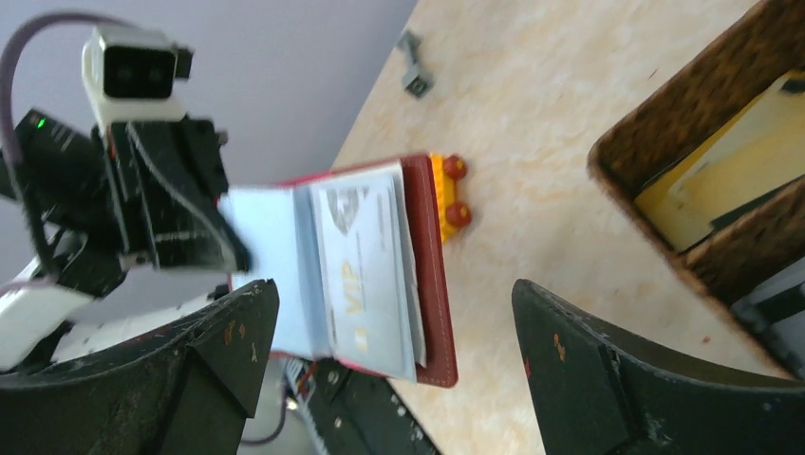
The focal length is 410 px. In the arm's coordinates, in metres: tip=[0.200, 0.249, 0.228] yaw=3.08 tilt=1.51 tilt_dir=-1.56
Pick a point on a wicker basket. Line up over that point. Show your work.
Wicker basket: pixel (756, 51)
Where the gripper would land: (632, 388)
Error right in the picture ≈ 0.144 m
Error up in the picture ≈ 0.156 m
Picture right, in the arm's axes = (cos(yaw), sin(yaw)) = (cos(3.08), sin(3.08)) = (-0.998, 0.062)
Picture up, in the arm's axes = (-sin(yaw), cos(yaw)) = (-0.062, -0.998)
Move = error right × picture right + error up × picture up = 0.144 × (-0.998, 0.062) + 0.156 × (-0.062, -0.998) = (-0.153, -0.147) m
Target = tip + move = (0.200, 0.249) + (-0.153, -0.147) = (0.047, 0.102) m
Length of the move = √((-0.153)² + (-0.147)²) = 0.212 m
Lined up before the move (within 0.02 m)? 0.212 ≥ 0.02, so no
